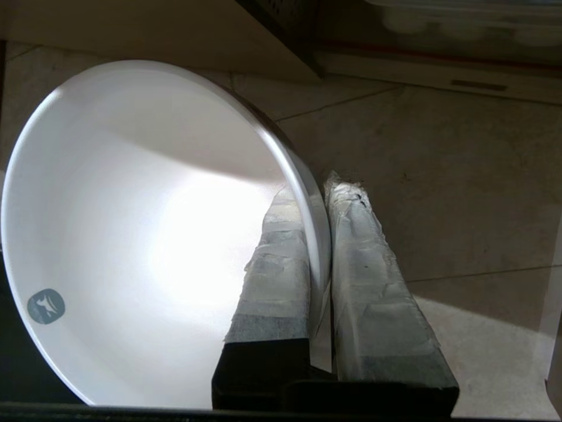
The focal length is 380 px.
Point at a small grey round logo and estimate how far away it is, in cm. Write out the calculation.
Position in the image: (46, 306)
Edge pixels: (38, 292), (54, 321)
Size in the image = √((54 − 38)² + (321 − 292)²) = 33 px
True size ≈ 1.2 cm
Depth = focal length × true size / size in the image = 380 × 1.2 / 33 = 13.8 cm
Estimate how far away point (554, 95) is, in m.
0.50
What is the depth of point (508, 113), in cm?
59.7
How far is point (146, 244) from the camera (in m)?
0.16
